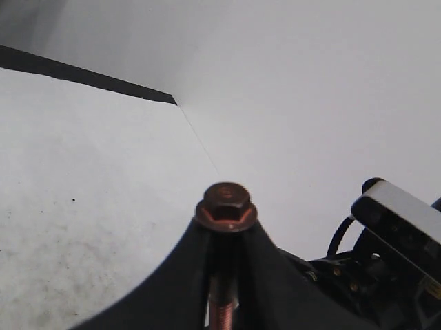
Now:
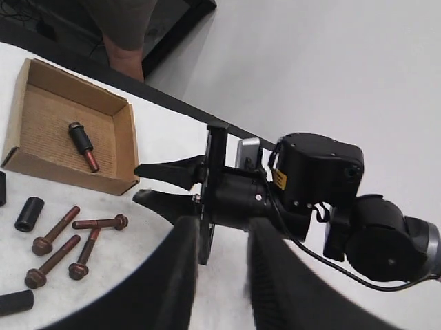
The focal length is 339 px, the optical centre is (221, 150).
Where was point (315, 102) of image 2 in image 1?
[198, 39]
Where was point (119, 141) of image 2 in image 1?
out of view
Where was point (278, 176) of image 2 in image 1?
moved
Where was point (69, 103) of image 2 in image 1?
out of view
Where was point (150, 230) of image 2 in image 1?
[9, 261]
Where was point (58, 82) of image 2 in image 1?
out of view
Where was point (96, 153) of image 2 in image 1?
out of view
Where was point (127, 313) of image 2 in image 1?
on the gripper
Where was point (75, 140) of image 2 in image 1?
out of view
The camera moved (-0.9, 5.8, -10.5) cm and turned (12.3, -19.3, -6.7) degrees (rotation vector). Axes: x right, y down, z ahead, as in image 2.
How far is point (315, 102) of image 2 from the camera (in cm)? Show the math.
In image 1: (198, 39)
Lens distortion: small
Without the rotation = (198, 39) rotated by (-12.3, 19.3, 6.7) degrees = (322, 118)
Disparity in y = 118 - 102 = 16 px
Pixels from centre = 118 - 150 = -32 px
Depth = (focal length * move down - pixels from centre * move ahead) / disparity = (339 * 5.8 - (-32) * (-10.5)) / 16 = (1966.2 - 336) / 16 = 1630.2 / 16 = 101.9 cm
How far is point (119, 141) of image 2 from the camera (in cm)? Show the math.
In image 1: out of view, so can't triangulate
Estimated depth ≈ 51.1 cm
